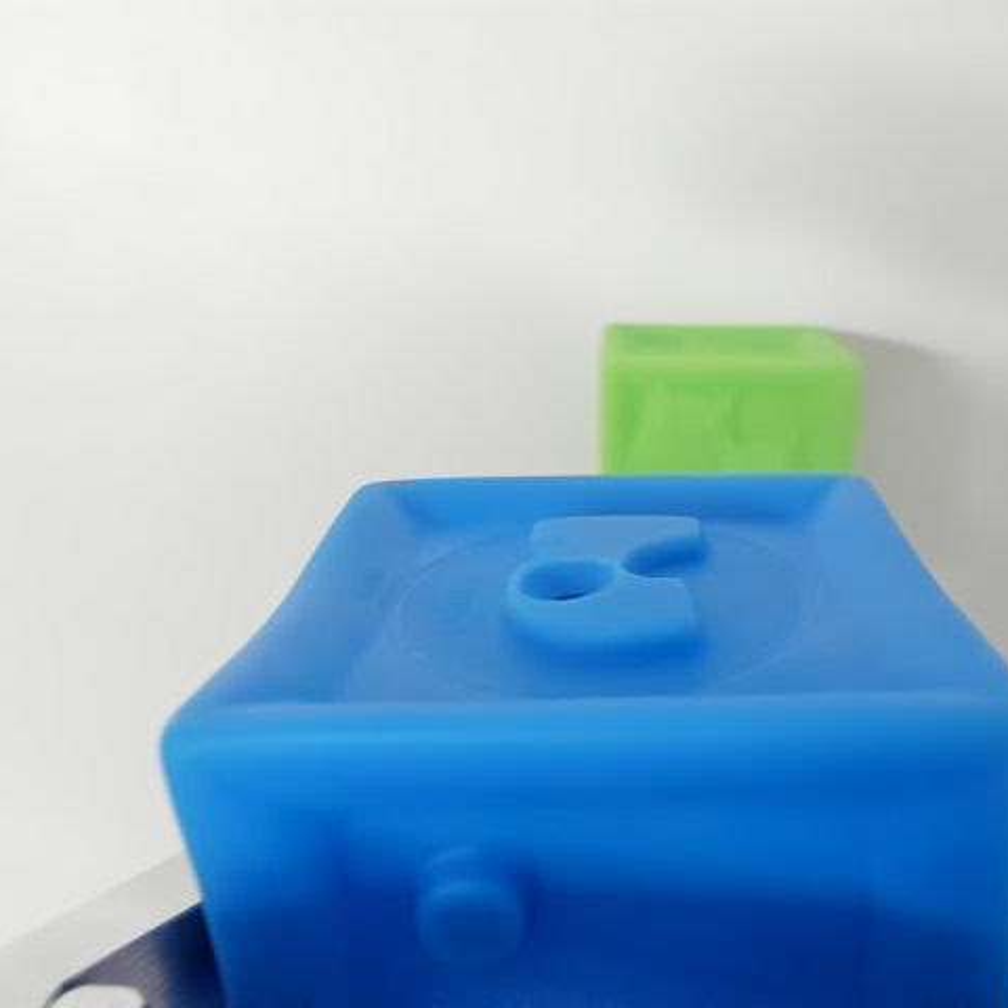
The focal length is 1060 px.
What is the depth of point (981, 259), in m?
0.259
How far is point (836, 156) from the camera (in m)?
0.252
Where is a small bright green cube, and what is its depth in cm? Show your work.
Location: (698, 397)
Endpoints: (603, 400), (857, 400)
Span in pixels = 857 − 603 = 254 px
True span ≈ 5.2 cm
Depth = focal length × true span / span in pixels = 1060 × 5.2 / 254 = 21.7 cm
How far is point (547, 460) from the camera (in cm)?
27.2
